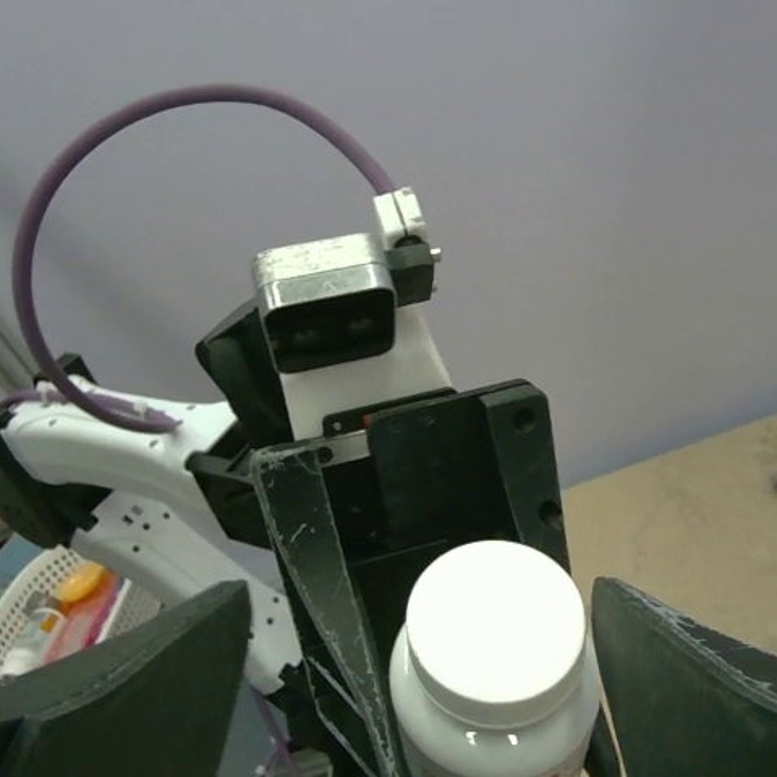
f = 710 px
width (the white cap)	3.7 centimeters
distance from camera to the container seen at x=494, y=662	14.1 centimeters
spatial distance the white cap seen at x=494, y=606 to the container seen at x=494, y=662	1.3 centimeters
